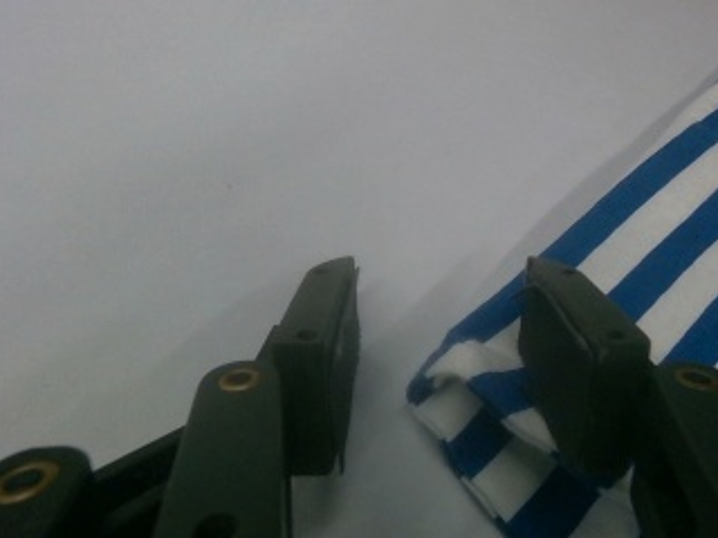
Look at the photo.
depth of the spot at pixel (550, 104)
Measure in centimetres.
Looks like 15.3 centimetres.
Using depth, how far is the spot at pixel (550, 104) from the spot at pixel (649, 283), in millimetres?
They're about 73 millimetres apart.
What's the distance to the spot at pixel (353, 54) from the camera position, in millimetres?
That's 159 millimetres.
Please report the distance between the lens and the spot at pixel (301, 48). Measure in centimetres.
It's about 15.9 centimetres away.
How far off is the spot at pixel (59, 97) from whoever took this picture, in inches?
5.5 inches from the camera.
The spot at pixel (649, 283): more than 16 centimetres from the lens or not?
no
